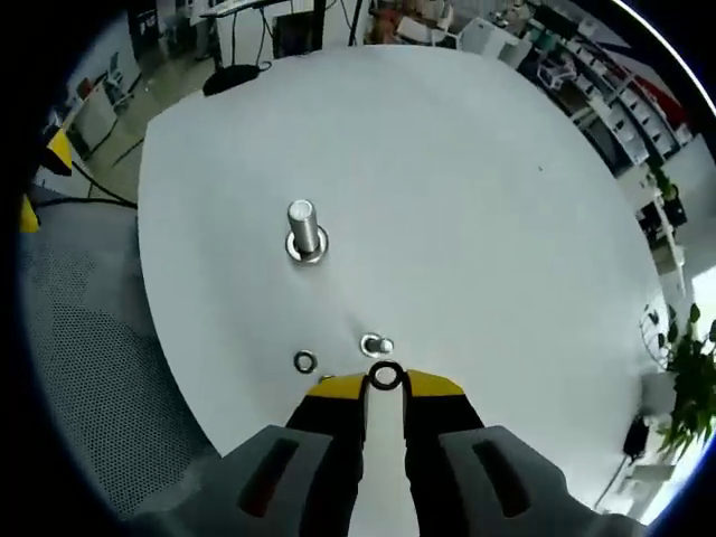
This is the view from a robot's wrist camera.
what's the real distance the thick threaded stud located at (302, 229) to the surface at (417, 126)
Report lengths in cm. Leave out the unit. 24.9
Looking at this photo, what's the depth of the surface at (556, 330) (cm)? Leave out the unit. 23.0
Is it the thick threaded stud located at (302, 229) or the surface at (319, 335) that's closer to the camera? thick threaded stud located at (302, 229)
